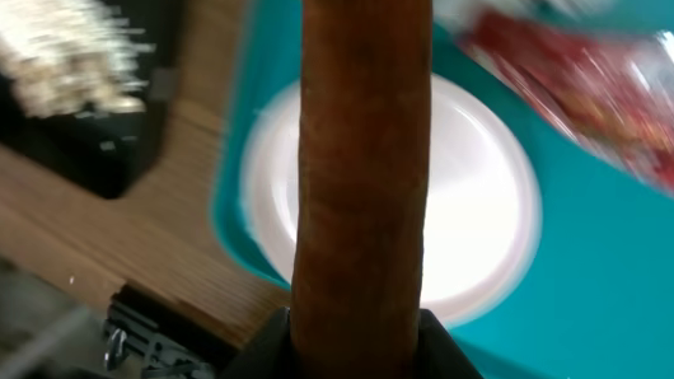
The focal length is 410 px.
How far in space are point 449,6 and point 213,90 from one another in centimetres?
16.3

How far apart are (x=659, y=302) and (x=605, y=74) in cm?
15.6

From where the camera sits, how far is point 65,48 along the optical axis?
0.292 metres

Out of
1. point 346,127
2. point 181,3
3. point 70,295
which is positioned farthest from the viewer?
point 70,295

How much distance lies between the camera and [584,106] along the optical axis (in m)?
0.208

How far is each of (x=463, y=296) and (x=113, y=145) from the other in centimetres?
28.5

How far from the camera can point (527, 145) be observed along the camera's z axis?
0.238 meters

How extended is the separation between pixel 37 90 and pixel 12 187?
0.123m

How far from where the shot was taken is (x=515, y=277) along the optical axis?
0.276 meters

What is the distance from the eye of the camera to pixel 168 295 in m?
0.383

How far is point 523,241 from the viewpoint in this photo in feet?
0.799

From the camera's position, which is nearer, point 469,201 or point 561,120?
point 561,120

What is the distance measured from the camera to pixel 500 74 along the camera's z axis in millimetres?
216

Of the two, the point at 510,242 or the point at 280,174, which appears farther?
the point at 280,174

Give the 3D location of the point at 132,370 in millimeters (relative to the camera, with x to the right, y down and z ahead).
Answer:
(-195, 174, 402)

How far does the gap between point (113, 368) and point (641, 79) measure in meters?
0.481

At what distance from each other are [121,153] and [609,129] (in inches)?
13.10

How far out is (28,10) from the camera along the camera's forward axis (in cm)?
29.0

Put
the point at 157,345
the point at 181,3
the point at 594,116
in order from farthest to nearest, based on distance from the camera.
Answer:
the point at 157,345
the point at 181,3
the point at 594,116

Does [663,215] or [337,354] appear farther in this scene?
[663,215]

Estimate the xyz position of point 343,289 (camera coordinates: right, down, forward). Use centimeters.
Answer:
(0.1, 1.8, 7.5)

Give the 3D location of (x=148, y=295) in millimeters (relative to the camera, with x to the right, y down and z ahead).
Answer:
(-175, 99, 391)

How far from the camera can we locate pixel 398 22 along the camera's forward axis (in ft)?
0.236
